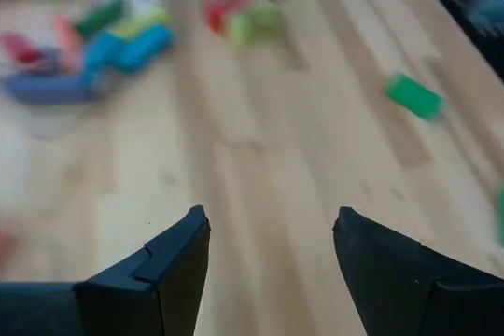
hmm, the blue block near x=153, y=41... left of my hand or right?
Aligning the TCP with the blue block near x=153, y=41 requires a shift to the left.

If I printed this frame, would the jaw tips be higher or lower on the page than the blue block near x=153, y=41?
In the frame, the jaw tips appear lower than the blue block near x=153, y=41.

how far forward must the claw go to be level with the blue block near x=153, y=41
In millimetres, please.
The forward offset of the blue block near x=153, y=41 from the gripper's fingertips along the approach axis is 291 mm.

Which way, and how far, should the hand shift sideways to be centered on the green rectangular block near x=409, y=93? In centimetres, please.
The arm's lateral step to align the jaws with the green rectangular block near x=409, y=93 is 18 cm to the right.

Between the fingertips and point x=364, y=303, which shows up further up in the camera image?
The fingertips are further up in the camera image.

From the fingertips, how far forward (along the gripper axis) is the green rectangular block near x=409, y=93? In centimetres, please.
Depth-wise, along the approach, the green rectangular block near x=409, y=93 lies in front of the fingers by 26 cm.

